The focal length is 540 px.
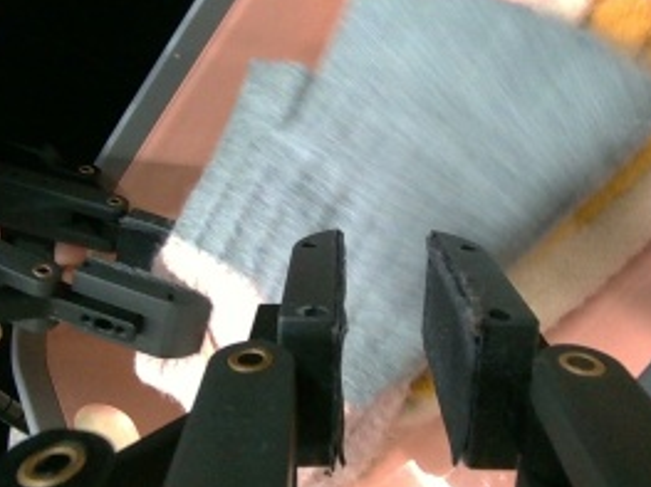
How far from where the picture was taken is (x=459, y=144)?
0.460 ft

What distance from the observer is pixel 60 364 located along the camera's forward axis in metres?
0.216

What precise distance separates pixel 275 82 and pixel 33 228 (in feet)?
0.339

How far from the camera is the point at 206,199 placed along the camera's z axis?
16.8 cm

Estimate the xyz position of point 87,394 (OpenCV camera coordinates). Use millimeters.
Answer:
(-96, 61, 217)

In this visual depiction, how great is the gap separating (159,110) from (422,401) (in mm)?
146

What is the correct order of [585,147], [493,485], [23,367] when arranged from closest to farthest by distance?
1. [585,147]
2. [493,485]
3. [23,367]

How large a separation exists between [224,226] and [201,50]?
84 mm

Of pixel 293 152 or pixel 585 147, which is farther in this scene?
pixel 293 152

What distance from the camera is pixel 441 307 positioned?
0.088 metres

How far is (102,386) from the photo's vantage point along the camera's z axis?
0.224 metres

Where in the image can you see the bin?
(327,13)

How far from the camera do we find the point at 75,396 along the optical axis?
0.212 meters

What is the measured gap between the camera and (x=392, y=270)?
0.144 m

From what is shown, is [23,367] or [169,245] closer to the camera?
[169,245]

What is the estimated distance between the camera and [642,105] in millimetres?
131

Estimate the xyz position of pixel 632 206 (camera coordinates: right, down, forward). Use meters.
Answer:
(0.089, -0.011, 0.154)

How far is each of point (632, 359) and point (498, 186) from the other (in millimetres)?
75
